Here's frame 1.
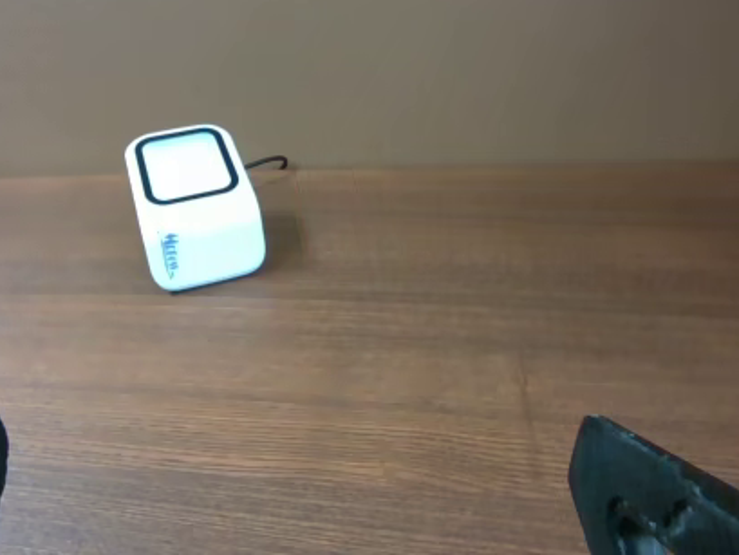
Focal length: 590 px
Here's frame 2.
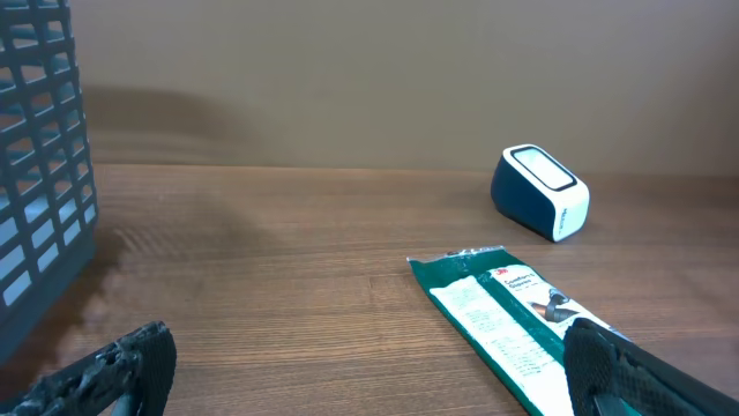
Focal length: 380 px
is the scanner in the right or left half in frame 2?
right
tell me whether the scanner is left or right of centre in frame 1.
left
